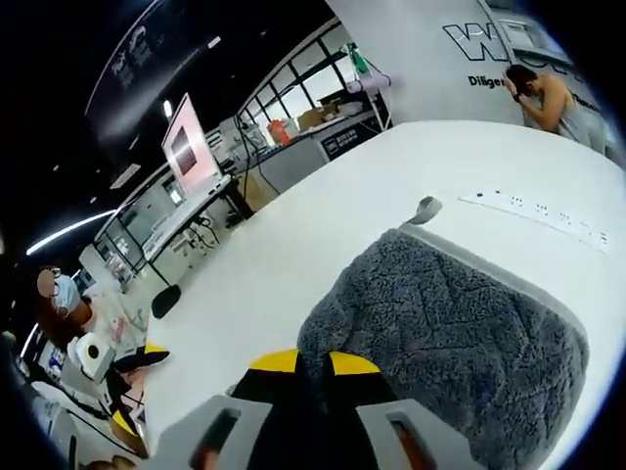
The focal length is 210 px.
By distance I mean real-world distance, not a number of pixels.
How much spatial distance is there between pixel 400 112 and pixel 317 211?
226.7 cm

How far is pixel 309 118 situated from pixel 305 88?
175.3 cm

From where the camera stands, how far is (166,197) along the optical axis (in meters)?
4.589

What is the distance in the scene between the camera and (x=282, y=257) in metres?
0.331

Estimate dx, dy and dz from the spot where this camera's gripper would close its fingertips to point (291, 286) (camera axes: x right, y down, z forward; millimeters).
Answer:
(-41, -10, 140)

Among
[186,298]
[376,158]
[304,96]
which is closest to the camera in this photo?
[186,298]

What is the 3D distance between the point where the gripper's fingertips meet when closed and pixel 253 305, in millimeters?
173

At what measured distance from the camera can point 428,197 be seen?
0.871 feet

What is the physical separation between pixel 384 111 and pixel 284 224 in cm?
234.7

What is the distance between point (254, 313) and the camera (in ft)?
0.847

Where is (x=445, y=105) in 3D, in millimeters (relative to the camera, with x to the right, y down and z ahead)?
(1340, -1499, 1373)

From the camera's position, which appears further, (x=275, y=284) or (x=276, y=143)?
(x=276, y=143)

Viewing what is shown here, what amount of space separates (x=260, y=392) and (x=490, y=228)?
0.266 metres

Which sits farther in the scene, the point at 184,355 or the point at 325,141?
the point at 325,141

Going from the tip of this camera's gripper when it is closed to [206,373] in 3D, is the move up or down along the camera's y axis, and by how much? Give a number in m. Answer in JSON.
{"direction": "down", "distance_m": 0.104}

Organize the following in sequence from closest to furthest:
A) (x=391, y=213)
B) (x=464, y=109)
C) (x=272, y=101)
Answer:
1. (x=391, y=213)
2. (x=464, y=109)
3. (x=272, y=101)

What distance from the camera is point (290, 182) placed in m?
1.836

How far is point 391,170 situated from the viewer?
39.5cm

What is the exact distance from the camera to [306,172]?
1.879 meters

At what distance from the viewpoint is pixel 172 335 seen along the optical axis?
1.011ft

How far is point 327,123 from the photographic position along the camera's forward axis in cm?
189.2

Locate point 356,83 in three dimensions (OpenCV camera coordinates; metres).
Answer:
(0.396, -1.583, 1.427)

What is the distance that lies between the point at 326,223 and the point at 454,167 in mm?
272

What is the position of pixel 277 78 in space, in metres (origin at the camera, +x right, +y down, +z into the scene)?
(-0.833, -3.886, 3.348)

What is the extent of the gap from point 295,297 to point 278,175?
1.707 metres

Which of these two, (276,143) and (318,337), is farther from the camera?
(276,143)

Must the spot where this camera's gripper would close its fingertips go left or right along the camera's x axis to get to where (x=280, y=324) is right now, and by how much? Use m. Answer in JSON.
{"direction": "left", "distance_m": 0.051}
